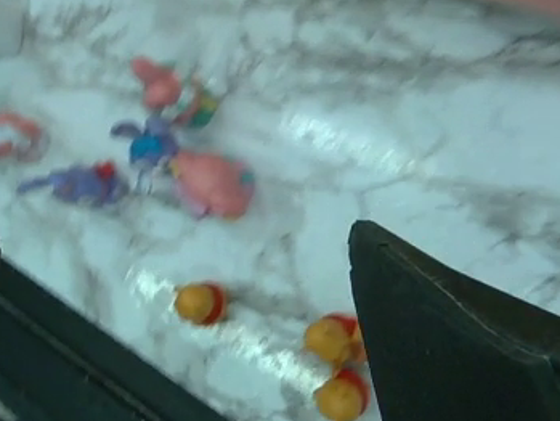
Between the spot at <12, 156> and the spot at <539, 228>, the greater distance from the camera belongs to the spot at <12, 156>.
The depth of the spot at <262, 359> is 43.4 centimetres.
Looking through the camera, the spot at <209, 381> is about 44.4 centimetres away.
Comparing how far the spot at <222, 34> and the spot at <547, 233> are from the camera, the farther is the spot at <222, 34>.
The distance between the lens and the spot at <254, 265> is 44.3 centimetres.
A string stretched from the spot at <209, 381> to the spot at <254, 265> would measure 8.6 centimetres.
